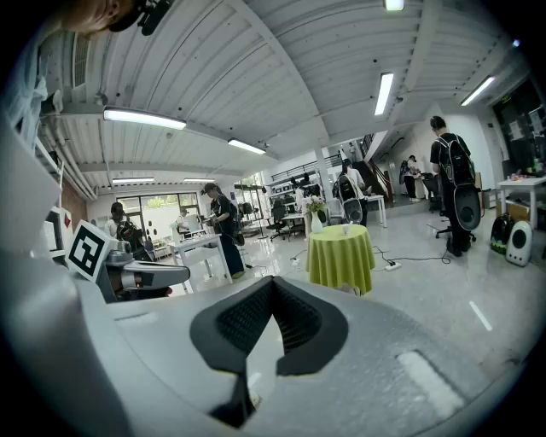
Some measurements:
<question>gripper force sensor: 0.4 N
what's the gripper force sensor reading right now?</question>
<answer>0.4 N</answer>
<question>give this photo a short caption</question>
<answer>gripper view of a busy indoor workspace</answer>
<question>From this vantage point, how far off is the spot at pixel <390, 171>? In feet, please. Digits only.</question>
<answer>12.8</answer>
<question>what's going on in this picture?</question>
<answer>a fisheye view past a gripper's black jaws shows several people standing around a bright room with white tables, some wearing backpack-like gear, and a round table with a yellow-green cloth in the middle.</answer>
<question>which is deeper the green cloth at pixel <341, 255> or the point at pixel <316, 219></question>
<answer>point at pixel <316, 219></answer>
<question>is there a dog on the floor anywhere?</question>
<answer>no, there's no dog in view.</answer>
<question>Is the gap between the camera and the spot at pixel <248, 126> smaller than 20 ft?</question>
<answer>Yes.</answer>
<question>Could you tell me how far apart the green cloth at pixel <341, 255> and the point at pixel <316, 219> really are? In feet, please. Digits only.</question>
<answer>1.3</answer>
